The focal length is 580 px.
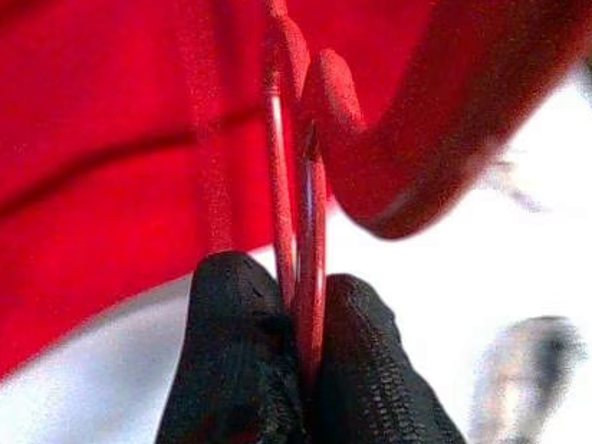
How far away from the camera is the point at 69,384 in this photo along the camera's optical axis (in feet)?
0.663

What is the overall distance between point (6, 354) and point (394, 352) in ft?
0.566

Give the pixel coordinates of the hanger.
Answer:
(415,118)

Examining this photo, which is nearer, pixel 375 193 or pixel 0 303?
pixel 375 193

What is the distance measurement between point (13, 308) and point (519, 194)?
1.246 ft

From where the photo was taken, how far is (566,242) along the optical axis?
462 millimetres

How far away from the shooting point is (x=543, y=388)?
1.050 feet

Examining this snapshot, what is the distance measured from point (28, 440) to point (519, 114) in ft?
0.626

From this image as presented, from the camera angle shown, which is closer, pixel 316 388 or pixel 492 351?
pixel 316 388

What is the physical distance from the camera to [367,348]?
0.068m

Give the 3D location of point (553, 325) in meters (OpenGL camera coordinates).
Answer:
(0.146, -0.059, -0.342)

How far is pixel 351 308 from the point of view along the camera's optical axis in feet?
0.245

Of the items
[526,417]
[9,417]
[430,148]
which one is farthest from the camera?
[526,417]

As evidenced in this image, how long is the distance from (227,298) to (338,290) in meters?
0.015

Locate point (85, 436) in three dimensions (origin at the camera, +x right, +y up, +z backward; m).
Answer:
(-0.075, -0.076, -0.197)

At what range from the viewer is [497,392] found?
32.1 cm

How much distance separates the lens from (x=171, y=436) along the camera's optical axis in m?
0.059

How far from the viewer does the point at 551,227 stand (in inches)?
18.14
